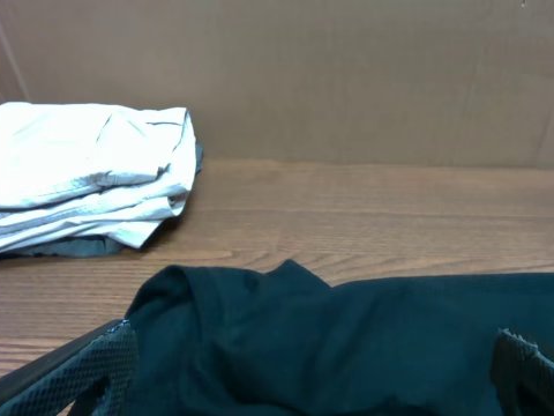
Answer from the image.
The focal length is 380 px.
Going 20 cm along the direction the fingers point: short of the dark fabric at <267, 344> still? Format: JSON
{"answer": false}
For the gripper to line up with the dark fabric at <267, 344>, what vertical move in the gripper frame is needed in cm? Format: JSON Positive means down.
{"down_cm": 11.3}
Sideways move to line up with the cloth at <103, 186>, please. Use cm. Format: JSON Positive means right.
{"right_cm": -22.0}
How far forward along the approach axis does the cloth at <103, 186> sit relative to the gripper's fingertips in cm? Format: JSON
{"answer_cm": 28.3}
